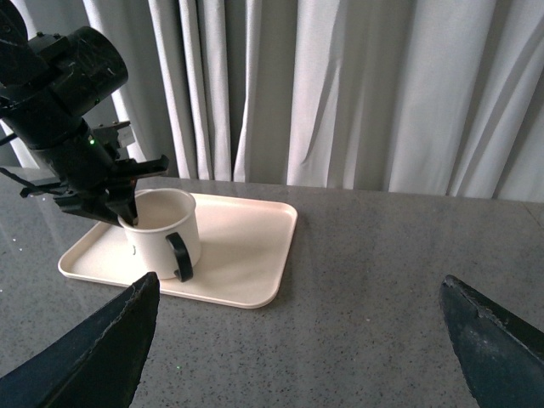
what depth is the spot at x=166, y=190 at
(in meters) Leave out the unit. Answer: 0.445
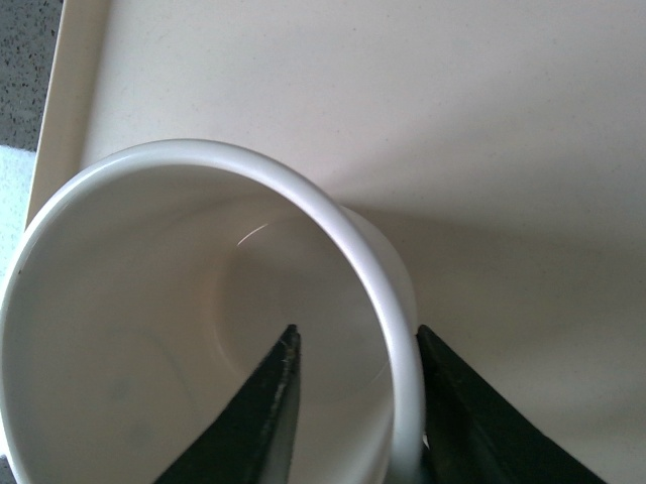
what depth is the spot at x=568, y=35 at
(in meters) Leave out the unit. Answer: 0.136
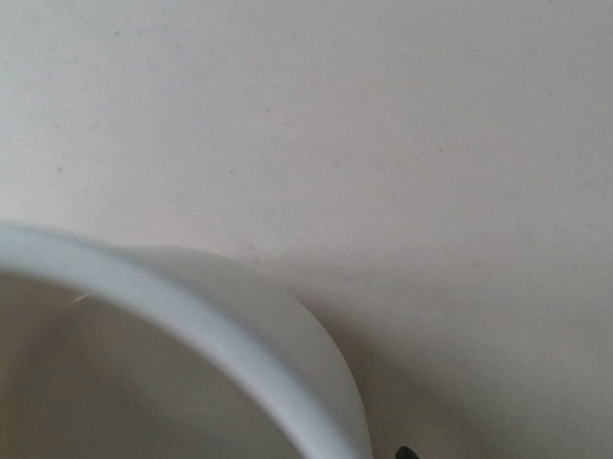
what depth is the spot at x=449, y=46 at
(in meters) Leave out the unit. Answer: 0.163
